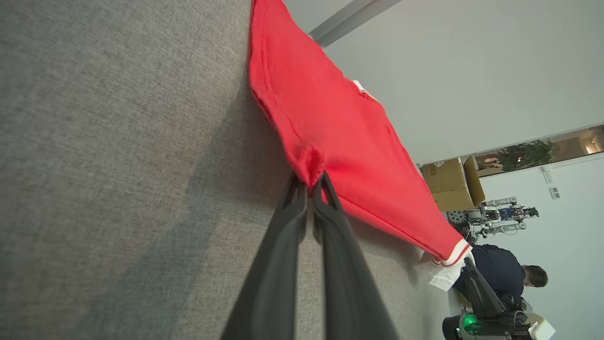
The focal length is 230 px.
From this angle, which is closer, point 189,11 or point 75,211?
point 75,211

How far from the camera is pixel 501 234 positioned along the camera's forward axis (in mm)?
2243

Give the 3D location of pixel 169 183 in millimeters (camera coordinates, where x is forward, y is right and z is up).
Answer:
(106, -62, -10)

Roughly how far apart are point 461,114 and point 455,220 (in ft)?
6.327

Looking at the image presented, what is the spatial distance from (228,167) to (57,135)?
0.073 m

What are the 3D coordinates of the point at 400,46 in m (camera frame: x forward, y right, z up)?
(0.579, 0.250, 0.295)

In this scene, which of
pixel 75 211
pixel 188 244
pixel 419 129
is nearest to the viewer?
pixel 75 211

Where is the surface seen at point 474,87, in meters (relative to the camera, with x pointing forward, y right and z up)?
(0.660, 0.505, 0.222)

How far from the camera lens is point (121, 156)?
0.094m

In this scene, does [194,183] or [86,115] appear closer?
[86,115]

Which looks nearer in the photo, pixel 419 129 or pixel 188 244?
pixel 188 244

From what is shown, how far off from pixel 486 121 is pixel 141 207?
0.999 m

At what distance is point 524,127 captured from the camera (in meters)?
0.798

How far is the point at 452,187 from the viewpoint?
1063 millimetres

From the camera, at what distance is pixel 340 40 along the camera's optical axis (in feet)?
1.909

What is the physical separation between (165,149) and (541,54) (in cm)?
84.1

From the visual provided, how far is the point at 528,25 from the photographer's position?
490 mm

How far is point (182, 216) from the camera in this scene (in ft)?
0.354

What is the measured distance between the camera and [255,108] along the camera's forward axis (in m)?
0.163

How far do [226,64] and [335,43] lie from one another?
0.517 m

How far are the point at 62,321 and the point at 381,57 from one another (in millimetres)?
698

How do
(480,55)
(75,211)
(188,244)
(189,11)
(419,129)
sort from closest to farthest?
(75,211) → (188,244) → (189,11) → (480,55) → (419,129)

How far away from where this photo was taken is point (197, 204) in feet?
0.376
